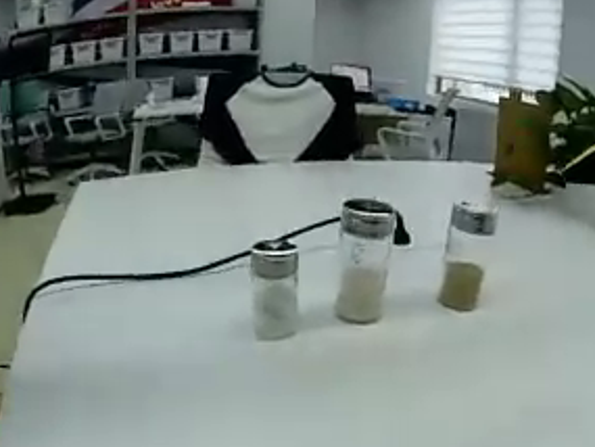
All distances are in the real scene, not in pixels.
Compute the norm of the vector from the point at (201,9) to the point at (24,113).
236.0 cm
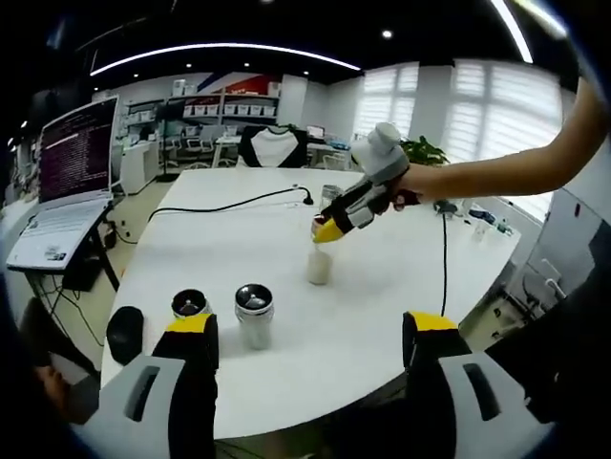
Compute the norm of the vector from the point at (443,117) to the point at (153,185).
481.5 cm
